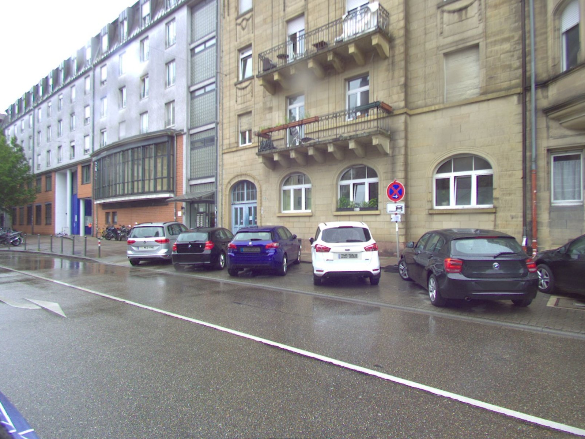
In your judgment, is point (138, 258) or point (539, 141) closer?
point (539, 141)

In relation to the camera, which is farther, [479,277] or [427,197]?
[427,197]

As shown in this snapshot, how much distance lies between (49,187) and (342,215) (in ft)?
136

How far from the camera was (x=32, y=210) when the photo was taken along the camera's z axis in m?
44.5

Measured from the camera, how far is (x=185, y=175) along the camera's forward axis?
932 inches

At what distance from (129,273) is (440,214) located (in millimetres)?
11243

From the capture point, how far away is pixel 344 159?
50.2ft

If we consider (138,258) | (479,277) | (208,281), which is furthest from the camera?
(138,258)

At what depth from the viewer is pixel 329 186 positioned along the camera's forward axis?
15.8m

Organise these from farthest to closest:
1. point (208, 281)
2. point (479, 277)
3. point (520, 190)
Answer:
1. point (520, 190)
2. point (208, 281)
3. point (479, 277)

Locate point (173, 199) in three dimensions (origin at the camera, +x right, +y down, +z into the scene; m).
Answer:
(-7.53, -1.22, 22.89)

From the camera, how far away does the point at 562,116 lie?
35.7ft

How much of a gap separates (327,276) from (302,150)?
8.29m

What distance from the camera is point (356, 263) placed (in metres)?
8.70

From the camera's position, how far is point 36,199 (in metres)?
39.1

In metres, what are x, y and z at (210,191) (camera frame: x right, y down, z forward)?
(-5.06, -1.66, 22.33)

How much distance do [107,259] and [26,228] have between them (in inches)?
1568

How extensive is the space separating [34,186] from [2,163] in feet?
27.1

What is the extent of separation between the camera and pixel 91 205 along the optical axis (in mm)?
37327

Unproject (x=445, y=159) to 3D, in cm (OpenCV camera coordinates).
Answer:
(552, -211, 1326)

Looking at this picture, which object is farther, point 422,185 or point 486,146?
point 422,185

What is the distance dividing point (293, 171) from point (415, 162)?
5687 millimetres

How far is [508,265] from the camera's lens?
6.27 m
